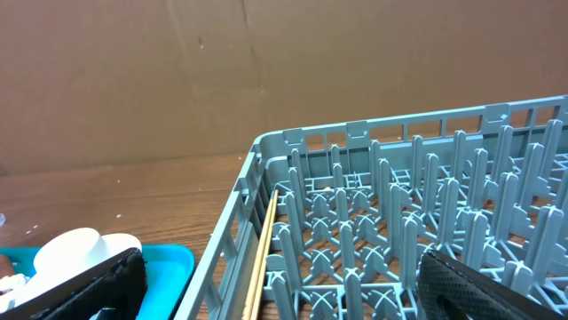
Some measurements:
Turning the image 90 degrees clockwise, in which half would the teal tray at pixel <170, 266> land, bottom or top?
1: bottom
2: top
2
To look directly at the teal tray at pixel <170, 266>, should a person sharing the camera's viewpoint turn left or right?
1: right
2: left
2
